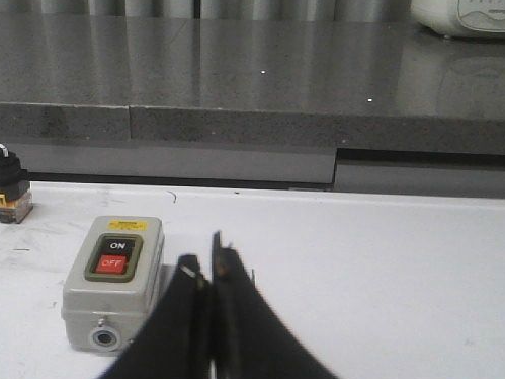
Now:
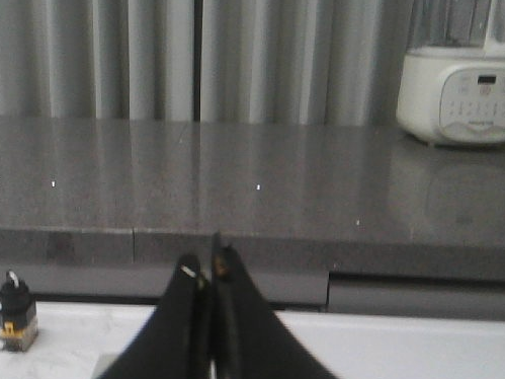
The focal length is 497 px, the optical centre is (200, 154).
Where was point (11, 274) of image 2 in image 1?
[0, 145]
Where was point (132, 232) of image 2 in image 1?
[128, 108]
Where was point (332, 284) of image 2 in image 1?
[339, 163]
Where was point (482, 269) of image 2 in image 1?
[500, 144]
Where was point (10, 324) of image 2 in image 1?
[2, 195]
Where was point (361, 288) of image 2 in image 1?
[370, 167]
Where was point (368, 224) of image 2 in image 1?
[381, 101]
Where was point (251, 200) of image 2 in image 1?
[255, 82]
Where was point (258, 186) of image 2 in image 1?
[263, 71]
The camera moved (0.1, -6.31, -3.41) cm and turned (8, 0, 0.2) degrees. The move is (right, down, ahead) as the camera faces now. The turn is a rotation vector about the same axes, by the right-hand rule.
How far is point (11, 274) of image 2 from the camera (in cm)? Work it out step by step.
Same point in image 1: (0, 145)
Lens distortion: small
Without the rotation = (0, 145) rotated by (-8, 0, -0.2) degrees = (-1, 215)
Parallax in y = 215 - 274 = -59 px
Pixels from centre = 215 - 154 = 61 px
Depth = (focal length × move down - pixels from centre × move ahead) / parallax = (497 × (-6.31) - 61 × (-3.41)) / (-59) = (-3136.07 - (-208.01)) / (-59) = -2928.06 / (-59) = 49.6 cm
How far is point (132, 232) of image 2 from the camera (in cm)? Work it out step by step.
Same point in image 1: (128, 108)
Lens distortion: small
Without the rotation = (128, 108) rotated by (-8, 0, -0.2) degrees = (128, 178)
Parallax in y = 178 - 232 = -54 px
Pixels from centre = 178 - 154 = 24 px
Depth = (focal length × move down - pixels from centre × move ahead) / parallax = (497 × (-6.31) - 24 × (-3.41)) / (-54) = (-3136.07 - (-81.84)) / (-54) = -3054.23 / (-54) = 56.6 cm
